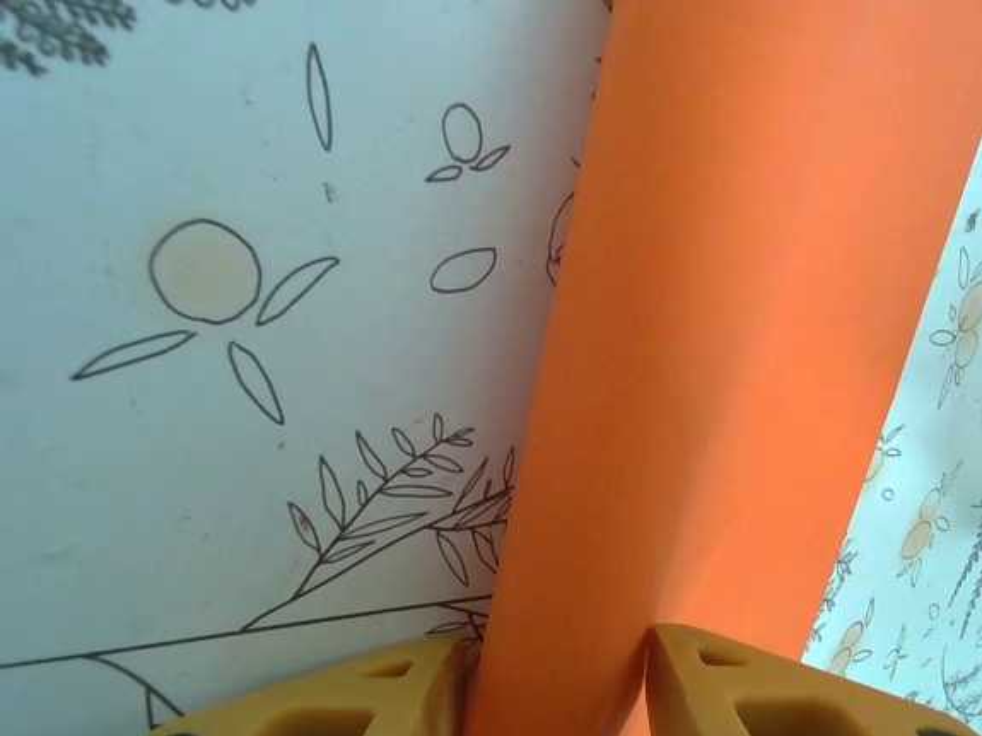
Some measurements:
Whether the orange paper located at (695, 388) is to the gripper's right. yes
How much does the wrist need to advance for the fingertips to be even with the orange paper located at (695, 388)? around 0.9 centimeters
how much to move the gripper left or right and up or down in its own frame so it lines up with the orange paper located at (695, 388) right: 1.8 centimeters, then up: 3.7 centimeters
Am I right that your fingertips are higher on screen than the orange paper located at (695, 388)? no
